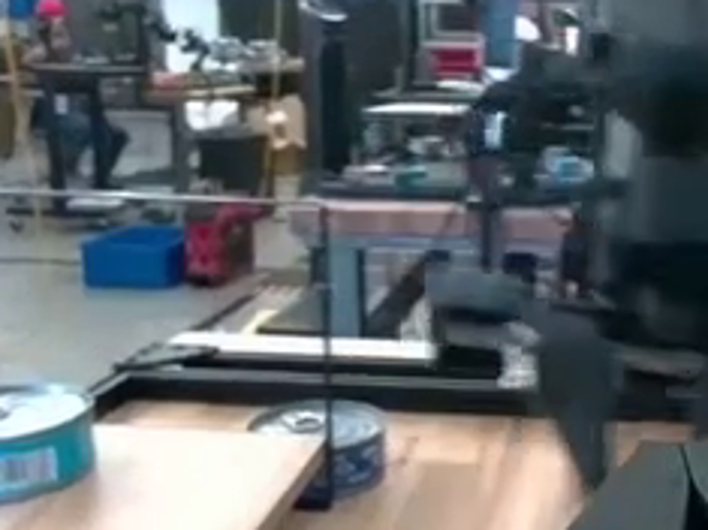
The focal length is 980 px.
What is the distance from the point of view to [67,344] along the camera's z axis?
147.73 inches

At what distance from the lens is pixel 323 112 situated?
2.868 metres

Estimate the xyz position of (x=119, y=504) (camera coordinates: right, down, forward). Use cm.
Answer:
(-10.9, 11.6, 50.4)

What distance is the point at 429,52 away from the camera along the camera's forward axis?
367.1 cm

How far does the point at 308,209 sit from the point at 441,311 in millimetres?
1444

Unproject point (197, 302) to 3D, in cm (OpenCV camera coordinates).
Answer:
(-60.9, 15.9, 426.6)

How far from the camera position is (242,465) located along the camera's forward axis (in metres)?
0.546

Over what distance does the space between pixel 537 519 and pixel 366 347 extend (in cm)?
32.2

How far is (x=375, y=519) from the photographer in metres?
0.566

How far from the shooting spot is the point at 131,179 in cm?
491.3

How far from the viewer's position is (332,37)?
293.1 centimetres

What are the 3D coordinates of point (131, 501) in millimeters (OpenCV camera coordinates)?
(-104, 115, 507)

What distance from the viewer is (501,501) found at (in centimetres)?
57.5

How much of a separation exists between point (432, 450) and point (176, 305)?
3637 millimetres

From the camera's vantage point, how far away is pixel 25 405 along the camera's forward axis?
55.8 cm

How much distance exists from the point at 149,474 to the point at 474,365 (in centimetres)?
30.7
